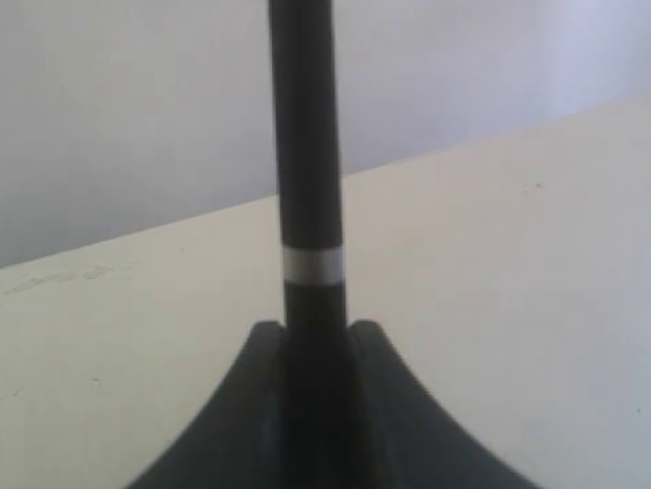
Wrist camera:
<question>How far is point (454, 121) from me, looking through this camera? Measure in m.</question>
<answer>0.549 m</answer>
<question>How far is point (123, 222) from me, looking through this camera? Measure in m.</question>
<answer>0.559 m</answer>
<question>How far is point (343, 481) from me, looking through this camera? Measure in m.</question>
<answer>0.103 m</answer>
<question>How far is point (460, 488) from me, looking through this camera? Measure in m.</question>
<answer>0.072 m</answer>
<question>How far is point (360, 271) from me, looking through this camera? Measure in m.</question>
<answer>0.422 m</answer>
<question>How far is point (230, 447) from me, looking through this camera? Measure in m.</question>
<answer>0.082 m</answer>
